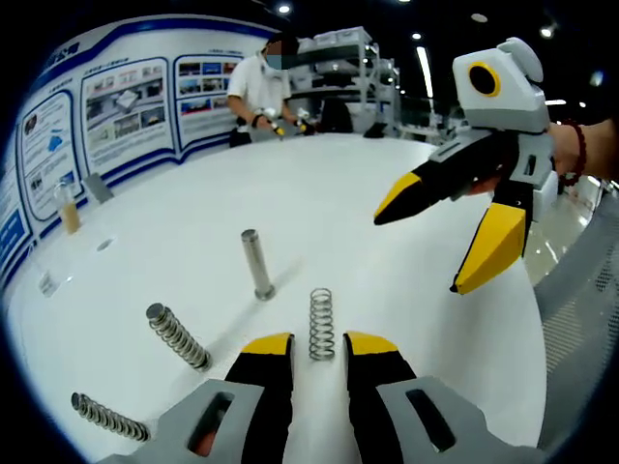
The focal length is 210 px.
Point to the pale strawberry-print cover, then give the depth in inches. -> Can't see any pale strawberry-print cover
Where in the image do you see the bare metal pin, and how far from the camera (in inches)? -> 257,264, 5.5 inches
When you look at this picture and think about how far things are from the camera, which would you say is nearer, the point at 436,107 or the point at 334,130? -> The point at 334,130
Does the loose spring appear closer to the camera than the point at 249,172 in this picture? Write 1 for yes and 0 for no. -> 1
